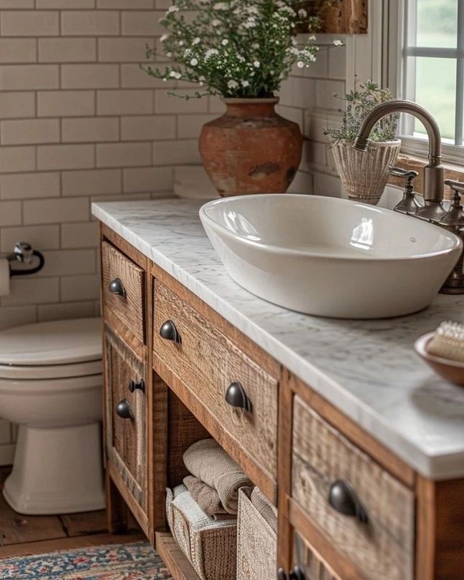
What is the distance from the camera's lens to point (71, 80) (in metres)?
3.36

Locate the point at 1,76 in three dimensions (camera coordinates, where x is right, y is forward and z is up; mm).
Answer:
(-784, 3285, 728)

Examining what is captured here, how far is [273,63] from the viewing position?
2.73m

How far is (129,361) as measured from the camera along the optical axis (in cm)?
261

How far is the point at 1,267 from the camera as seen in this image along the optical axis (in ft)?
10.7

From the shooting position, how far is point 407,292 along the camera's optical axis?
62.1 inches

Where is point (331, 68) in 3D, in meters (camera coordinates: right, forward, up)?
(0.29, 2.86, 0.66)

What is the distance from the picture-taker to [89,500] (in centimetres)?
317

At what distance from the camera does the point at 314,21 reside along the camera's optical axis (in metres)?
2.83

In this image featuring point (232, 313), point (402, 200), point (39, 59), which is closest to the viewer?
point (232, 313)

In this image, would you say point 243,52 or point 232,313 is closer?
point 232,313

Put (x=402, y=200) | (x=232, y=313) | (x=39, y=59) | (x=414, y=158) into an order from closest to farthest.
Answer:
(x=232, y=313) < (x=402, y=200) < (x=414, y=158) < (x=39, y=59)

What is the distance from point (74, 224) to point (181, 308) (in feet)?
4.77

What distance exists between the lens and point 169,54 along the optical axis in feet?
10.5

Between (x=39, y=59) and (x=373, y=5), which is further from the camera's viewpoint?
(x=39, y=59)

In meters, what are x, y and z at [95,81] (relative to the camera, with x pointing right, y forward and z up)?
(-0.48, 3.39, 0.73)

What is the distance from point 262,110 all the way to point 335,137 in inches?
20.9

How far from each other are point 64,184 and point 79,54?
453 mm

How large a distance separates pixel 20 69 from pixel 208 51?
873mm

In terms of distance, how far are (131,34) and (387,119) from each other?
4.22 ft

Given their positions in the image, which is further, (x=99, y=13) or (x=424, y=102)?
(x=99, y=13)

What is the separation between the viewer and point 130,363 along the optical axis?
2.60m

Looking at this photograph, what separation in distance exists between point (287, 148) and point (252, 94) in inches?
7.5
